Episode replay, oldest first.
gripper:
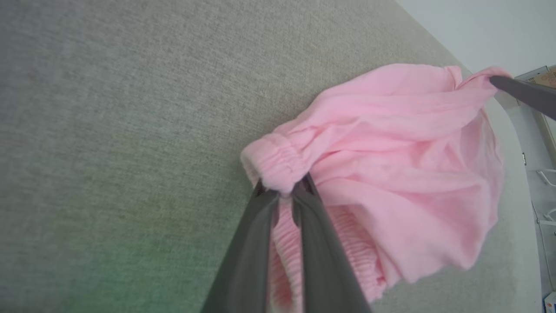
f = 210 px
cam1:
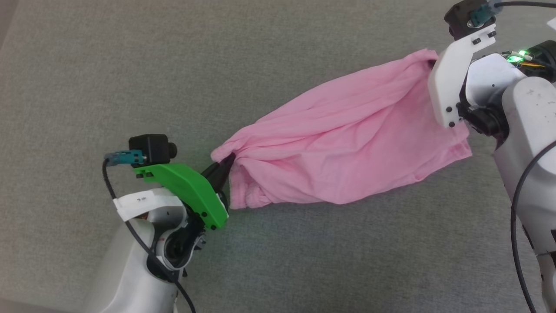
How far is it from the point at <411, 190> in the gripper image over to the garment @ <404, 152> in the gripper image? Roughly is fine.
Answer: approx. 3 centimetres
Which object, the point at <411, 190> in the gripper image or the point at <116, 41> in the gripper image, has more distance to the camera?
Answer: the point at <411, 190> in the gripper image
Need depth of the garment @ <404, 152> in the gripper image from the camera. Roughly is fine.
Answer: approx. 16 centimetres
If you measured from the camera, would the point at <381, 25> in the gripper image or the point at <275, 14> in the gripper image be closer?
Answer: the point at <275, 14> in the gripper image
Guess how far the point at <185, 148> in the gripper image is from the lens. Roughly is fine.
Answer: approx. 10 centimetres
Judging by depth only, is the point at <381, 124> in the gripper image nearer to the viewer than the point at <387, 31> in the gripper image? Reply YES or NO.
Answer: YES
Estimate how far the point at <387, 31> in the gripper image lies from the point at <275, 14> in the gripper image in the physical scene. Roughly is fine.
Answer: approx. 14 centimetres
